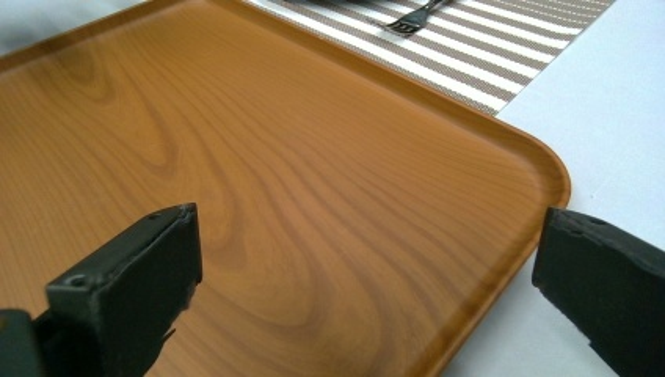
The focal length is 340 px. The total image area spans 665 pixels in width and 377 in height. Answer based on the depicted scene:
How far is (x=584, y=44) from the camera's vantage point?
0.249m

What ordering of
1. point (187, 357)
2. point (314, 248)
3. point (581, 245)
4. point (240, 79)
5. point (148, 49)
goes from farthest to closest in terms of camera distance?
point (148, 49)
point (240, 79)
point (314, 248)
point (187, 357)
point (581, 245)

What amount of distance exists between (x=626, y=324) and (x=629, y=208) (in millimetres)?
128

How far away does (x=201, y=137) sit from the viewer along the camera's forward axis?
21.1 cm

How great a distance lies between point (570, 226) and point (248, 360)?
116 millimetres

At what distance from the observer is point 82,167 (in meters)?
0.204

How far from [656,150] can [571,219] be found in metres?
0.158

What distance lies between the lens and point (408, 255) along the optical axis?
15.1cm

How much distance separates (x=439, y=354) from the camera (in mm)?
125

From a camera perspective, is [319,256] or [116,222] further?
[116,222]

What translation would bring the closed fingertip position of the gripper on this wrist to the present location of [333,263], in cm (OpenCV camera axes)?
(-0.8, 2.7, 3.9)

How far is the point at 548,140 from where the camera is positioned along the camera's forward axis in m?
0.193

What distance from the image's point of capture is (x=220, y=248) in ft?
0.528

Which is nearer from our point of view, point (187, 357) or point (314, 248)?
point (187, 357)

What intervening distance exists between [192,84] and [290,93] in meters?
0.078

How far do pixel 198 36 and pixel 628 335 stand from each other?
0.328 metres

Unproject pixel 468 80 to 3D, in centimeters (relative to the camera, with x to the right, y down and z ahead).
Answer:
(9.3, -7.3, 23.3)

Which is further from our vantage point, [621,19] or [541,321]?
[621,19]

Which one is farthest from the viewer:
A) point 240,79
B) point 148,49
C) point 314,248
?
point 148,49

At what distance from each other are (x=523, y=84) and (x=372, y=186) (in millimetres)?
135

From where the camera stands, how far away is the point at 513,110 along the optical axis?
21.0cm

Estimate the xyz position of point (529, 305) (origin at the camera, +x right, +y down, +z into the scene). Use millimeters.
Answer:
(79, 47, 136)

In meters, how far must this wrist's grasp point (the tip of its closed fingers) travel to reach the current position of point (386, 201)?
0.060

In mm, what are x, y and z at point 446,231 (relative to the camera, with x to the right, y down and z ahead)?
(53, 20, 157)

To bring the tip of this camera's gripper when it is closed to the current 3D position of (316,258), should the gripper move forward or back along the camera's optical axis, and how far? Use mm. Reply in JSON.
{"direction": "forward", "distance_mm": 41}

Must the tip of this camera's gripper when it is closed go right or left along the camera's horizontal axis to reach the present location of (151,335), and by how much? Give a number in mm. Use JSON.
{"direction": "left", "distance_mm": 45}

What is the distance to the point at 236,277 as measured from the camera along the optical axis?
0.496 ft
